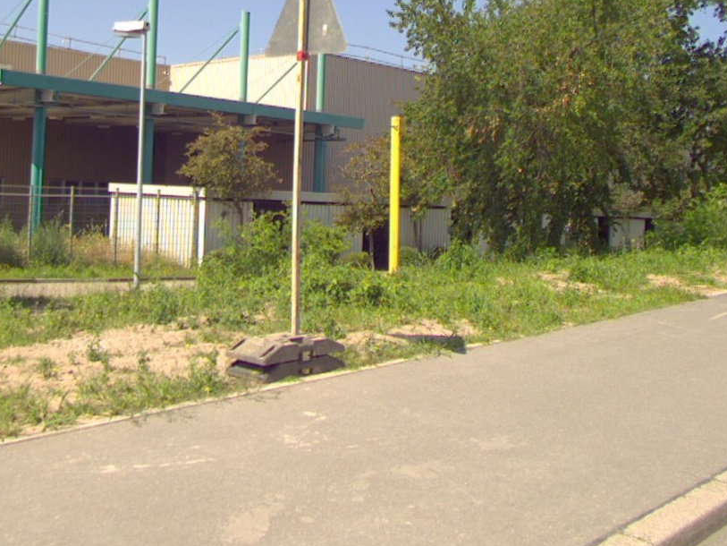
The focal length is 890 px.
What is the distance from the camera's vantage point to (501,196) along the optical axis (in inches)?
690

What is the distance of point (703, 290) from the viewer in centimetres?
1117

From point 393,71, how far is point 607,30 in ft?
90.5

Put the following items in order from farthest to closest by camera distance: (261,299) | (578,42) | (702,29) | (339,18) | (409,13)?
(702,29), (409,13), (578,42), (261,299), (339,18)

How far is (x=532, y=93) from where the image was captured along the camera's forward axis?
17083mm

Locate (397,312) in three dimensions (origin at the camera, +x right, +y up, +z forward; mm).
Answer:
(279, -340, 8273)

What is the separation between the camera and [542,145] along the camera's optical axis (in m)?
17.4

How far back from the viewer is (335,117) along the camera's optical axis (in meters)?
37.1

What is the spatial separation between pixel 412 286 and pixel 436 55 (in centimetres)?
1091

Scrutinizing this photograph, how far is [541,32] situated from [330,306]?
29.2ft

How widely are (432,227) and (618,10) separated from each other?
14.8 metres

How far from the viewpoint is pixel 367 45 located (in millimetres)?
43627

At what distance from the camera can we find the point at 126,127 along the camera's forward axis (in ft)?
148

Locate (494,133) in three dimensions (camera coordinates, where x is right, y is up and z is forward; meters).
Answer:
(2.51, 2.62, 17.80)

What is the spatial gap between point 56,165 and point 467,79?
31.4 meters

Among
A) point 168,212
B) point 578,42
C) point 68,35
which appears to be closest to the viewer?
point 578,42

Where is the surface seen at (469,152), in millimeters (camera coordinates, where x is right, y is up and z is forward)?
(1915, 2145, 16825)

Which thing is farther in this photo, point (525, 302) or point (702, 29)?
point (702, 29)

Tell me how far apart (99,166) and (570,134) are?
102 feet

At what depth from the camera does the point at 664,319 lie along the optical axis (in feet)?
29.9

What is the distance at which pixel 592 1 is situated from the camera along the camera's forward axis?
14.8 m

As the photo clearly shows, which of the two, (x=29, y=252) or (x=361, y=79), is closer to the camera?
(x=29, y=252)

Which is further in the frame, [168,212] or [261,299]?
[168,212]
